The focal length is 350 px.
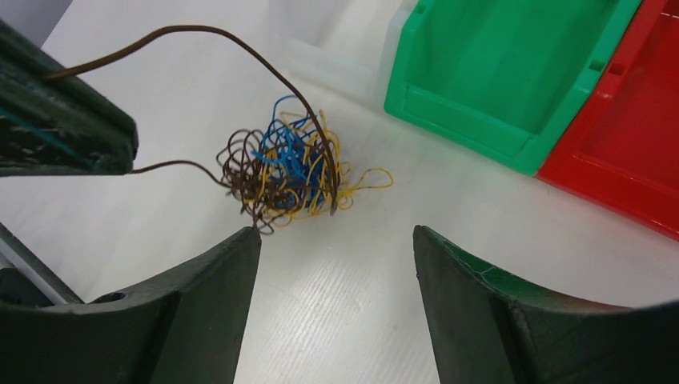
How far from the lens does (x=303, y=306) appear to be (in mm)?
288

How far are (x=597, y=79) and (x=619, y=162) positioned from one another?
0.087m

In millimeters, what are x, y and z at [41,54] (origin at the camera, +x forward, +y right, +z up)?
(82, -71, 33)

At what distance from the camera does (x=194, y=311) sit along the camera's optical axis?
0.272 ft

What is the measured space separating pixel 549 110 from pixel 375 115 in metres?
0.135

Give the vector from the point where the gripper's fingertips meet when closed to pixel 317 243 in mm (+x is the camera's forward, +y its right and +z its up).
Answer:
(147, -16, -26)

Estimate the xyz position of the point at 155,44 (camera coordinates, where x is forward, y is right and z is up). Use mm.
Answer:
(401, -213, 174)

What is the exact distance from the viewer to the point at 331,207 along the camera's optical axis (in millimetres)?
291

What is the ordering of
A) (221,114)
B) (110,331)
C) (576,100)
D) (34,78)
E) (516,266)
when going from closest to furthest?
1. (110,331)
2. (34,78)
3. (576,100)
4. (516,266)
5. (221,114)

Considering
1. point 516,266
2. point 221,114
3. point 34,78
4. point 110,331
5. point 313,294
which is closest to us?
point 110,331

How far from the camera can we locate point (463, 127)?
248 mm

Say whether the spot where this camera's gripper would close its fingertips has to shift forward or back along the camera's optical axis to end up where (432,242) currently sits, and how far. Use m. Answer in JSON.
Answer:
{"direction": "back", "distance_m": 0.029}

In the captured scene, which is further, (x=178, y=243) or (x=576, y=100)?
(x=178, y=243)

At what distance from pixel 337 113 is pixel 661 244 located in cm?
26.1

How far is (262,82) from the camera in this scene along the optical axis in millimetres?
350

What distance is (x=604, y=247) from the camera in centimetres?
24.1

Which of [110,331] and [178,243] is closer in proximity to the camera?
[110,331]

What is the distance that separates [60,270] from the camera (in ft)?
1.190

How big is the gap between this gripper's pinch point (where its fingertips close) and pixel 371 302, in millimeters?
146

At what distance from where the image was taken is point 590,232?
0.246 metres

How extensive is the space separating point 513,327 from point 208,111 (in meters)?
0.356

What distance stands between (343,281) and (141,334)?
0.757 ft

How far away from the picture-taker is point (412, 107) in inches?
10.27

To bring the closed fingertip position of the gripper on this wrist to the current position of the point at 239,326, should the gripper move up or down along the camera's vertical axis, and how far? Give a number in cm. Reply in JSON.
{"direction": "down", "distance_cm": 2.9}

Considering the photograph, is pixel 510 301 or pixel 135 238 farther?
pixel 135 238

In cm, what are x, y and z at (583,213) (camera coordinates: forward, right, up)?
(24.9, 17.8, -1.4)

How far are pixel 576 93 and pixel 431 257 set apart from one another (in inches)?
6.05
